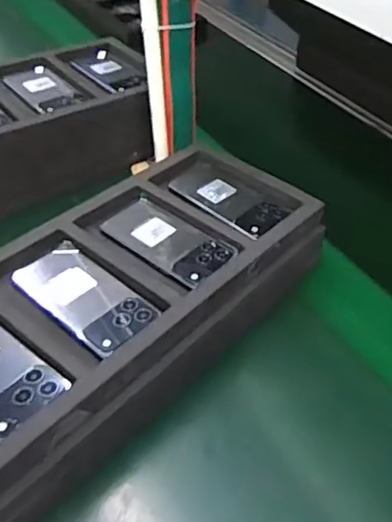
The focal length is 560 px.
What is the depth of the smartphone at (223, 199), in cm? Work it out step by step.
Edge pixels: (179, 174), (279, 223)
Real size across the line of sight ≈ 13.6 cm
Size in the image = √((279 − 179)² + (223 − 174)²) = 111 px
Depth = focal length × real size ÷ size in the image = 560 × 13.6 ÷ 111 = 68.6 cm
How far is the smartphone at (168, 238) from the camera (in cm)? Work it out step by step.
Edge pixels: (116, 213), (217, 271)
Real size across the line of sight ≈ 13.0 cm
Size in the image = √((217 − 116)² + (271 − 213)²) = 116 px
Depth = focal length × real size ÷ size in the image = 560 × 13.0 ÷ 116 = 62.8 cm
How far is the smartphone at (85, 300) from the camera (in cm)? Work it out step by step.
Edge pixels: (36, 259), (133, 337)
Real size across the line of sight ≈ 12.3 cm
Size in the image = √((133 − 36)² + (337 − 259)²) = 124 px
Depth = focal length × real size ÷ size in the image = 560 × 12.3 ÷ 124 = 55.5 cm
